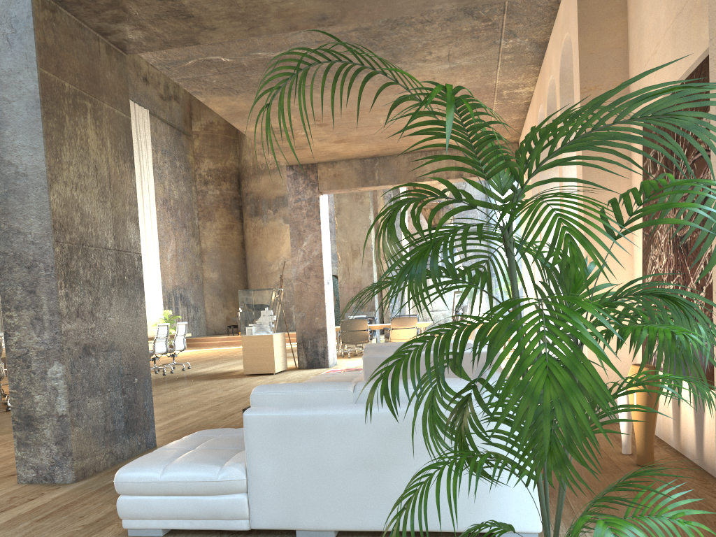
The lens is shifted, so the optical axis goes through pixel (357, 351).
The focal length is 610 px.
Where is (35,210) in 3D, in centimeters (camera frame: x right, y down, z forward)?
(-214, -94, 407)

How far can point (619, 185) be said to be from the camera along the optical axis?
5.04m

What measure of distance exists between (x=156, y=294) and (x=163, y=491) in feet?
66.9

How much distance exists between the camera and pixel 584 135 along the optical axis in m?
1.64

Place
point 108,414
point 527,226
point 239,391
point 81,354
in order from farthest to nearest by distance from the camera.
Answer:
point 239,391, point 108,414, point 81,354, point 527,226

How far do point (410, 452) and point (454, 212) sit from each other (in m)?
1.29

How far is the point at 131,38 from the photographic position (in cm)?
476

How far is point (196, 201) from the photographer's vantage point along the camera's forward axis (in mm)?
26156

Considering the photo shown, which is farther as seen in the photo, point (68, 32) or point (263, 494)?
point (68, 32)

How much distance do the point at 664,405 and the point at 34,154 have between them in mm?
4656

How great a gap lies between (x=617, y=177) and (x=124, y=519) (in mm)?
4456

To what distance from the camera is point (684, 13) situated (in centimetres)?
369

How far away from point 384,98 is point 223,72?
2.22 metres

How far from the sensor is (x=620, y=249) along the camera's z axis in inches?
200

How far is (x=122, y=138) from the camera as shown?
16.2 feet

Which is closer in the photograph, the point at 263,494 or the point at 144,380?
the point at 263,494

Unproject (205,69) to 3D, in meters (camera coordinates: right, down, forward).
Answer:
(-1.71, -3.16, 6.89)

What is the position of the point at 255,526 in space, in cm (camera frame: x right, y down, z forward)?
(-49, 84, 294)

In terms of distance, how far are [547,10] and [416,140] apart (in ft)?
14.7

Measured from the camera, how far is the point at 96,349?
14.7 ft

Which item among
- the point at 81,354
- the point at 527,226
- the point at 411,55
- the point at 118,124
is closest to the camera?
the point at 527,226

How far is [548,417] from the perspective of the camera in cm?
129

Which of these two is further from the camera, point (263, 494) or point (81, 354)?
point (81, 354)
